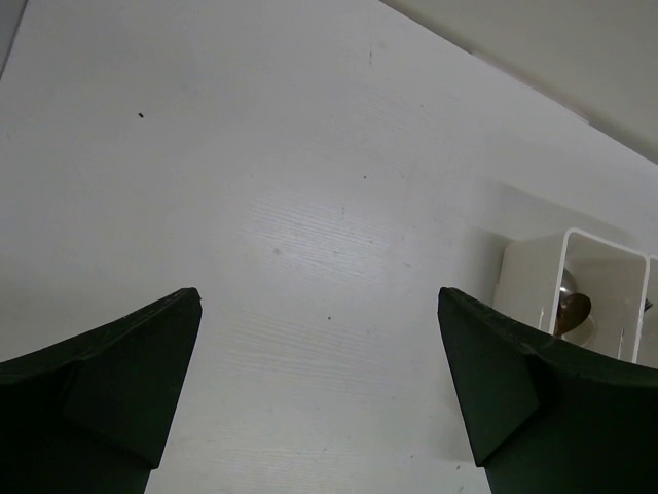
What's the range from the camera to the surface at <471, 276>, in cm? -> 48.3 cm
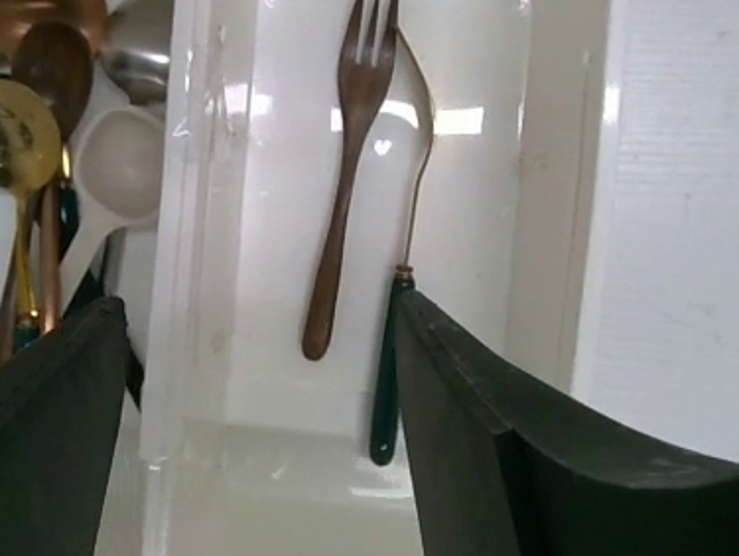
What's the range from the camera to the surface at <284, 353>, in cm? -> 35.4 cm
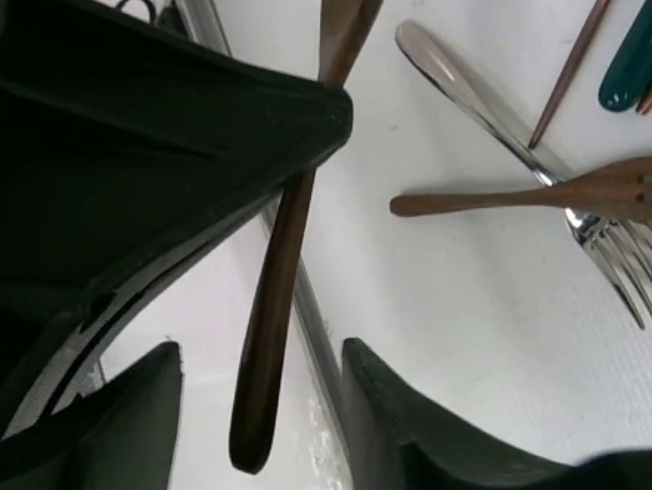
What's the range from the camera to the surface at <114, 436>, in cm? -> 8.7 cm
